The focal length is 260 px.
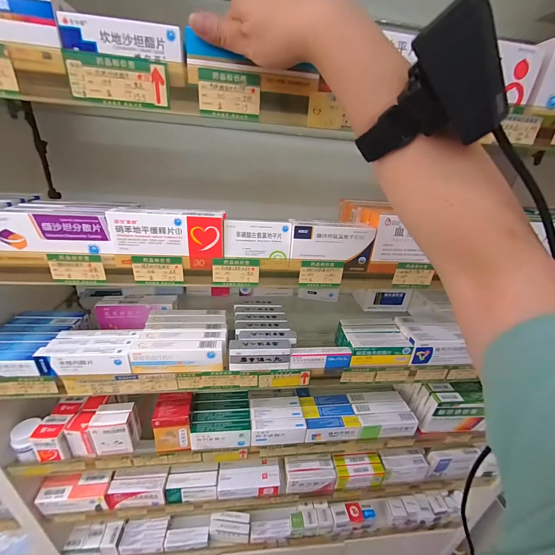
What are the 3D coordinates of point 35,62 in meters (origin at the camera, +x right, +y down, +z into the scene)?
(-0.218, -0.195, 0.238)

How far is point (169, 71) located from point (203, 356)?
350 millimetres

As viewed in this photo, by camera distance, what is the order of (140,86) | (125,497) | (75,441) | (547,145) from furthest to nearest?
(125,497) → (75,441) → (547,145) → (140,86)

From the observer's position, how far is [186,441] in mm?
488

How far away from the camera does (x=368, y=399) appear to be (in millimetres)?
579

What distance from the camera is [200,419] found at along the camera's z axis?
500 mm

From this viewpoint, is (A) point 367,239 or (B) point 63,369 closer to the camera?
(A) point 367,239

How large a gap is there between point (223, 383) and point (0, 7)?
0.474 metres

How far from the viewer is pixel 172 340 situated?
405 mm

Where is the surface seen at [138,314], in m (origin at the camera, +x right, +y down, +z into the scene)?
(-0.266, 0.070, 0.503)

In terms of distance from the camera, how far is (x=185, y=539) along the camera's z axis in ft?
2.168

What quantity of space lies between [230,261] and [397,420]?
0.489 m

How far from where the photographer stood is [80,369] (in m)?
0.388

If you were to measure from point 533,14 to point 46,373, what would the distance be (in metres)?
0.974

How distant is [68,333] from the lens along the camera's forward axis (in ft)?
1.392

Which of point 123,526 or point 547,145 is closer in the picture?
point 547,145

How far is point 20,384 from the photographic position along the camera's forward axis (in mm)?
392

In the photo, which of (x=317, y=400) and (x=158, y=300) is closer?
(x=158, y=300)

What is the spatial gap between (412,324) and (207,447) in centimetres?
44.9

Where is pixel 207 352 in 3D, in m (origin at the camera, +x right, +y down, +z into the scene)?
(-0.106, 0.114, 0.398)

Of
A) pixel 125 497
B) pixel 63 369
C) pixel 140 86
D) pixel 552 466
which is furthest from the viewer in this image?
pixel 125 497

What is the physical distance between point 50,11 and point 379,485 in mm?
946

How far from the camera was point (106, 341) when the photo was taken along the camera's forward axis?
0.406 metres
